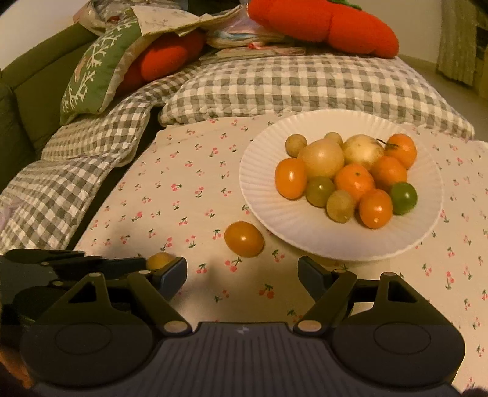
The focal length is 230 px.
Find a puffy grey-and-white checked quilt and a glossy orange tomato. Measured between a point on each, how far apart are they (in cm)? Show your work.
Puffy grey-and-white checked quilt: at (305, 82), depth: about 31.7 cm
Glossy orange tomato: at (244, 238), depth: about 19.2 cm
Gap in the image plane: about 24.9 cm
Depth gap = 31.7 - 19.2 = 12.5 cm
Total distance = sqrt(gap in the image plane^2 + depth gap^2) = sqrt(24.9^2 + 12.5^2) = 27.9 cm
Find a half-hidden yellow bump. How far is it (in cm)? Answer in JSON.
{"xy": [159, 260], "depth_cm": 18.6}
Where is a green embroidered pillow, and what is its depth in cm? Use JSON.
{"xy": [94, 70], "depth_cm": 35.4}
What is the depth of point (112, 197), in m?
0.320
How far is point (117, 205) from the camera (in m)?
0.304
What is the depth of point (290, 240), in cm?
16.0
